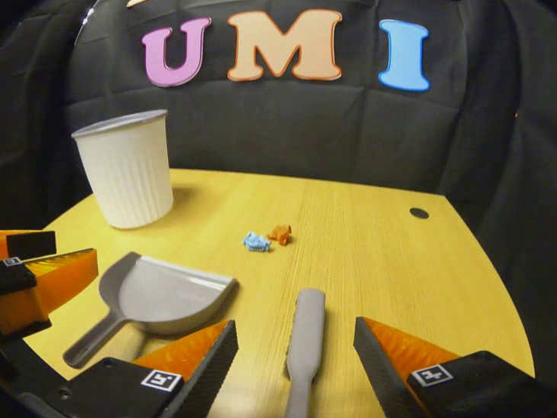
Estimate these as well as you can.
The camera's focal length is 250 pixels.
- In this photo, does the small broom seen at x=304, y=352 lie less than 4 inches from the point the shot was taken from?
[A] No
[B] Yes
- A
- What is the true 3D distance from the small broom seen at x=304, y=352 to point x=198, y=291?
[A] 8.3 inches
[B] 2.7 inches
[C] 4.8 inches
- A
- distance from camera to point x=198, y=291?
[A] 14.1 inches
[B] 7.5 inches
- A
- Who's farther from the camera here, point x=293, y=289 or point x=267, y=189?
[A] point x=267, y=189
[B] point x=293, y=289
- A
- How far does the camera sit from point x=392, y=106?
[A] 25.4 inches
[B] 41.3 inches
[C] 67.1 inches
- A
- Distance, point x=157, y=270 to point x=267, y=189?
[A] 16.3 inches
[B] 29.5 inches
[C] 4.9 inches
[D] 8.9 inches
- A
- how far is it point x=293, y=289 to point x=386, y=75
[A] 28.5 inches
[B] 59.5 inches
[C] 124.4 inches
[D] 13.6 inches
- A
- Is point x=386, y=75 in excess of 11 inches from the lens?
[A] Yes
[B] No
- A
